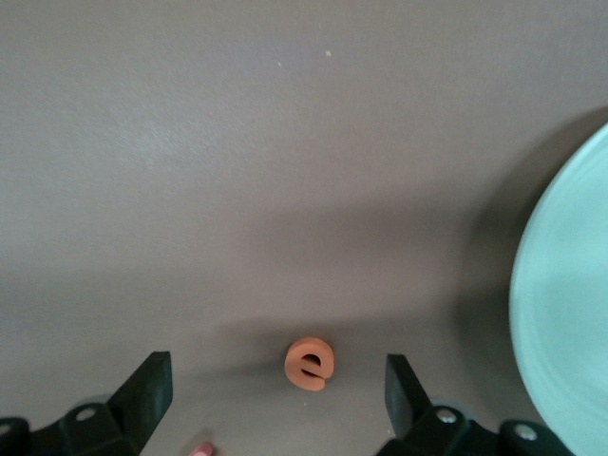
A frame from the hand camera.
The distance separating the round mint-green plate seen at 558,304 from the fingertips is 13.7 centimetres.
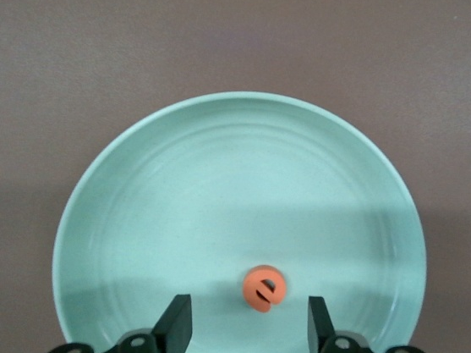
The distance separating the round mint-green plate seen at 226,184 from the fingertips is 7.1 centimetres.
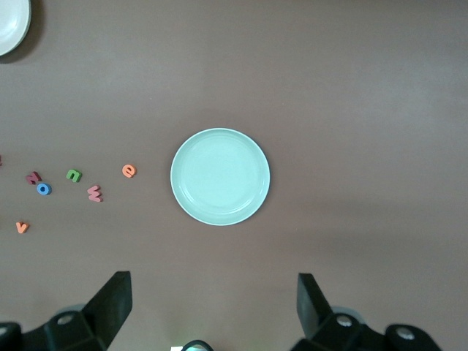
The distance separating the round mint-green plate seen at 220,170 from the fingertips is 42.6 centimetres.
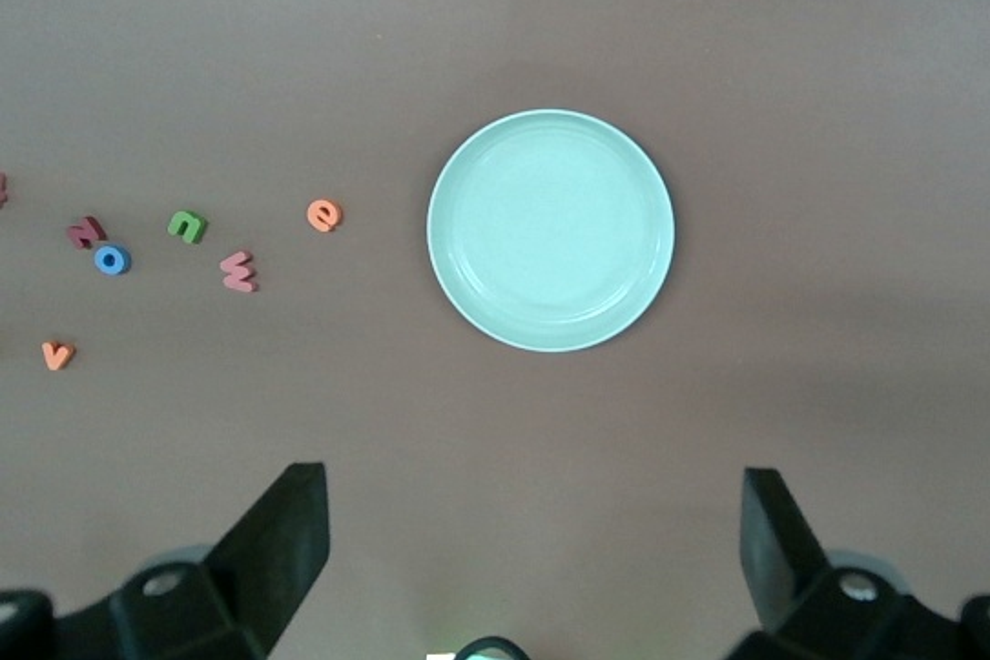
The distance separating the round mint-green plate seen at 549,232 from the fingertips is 42.8 centimetres.
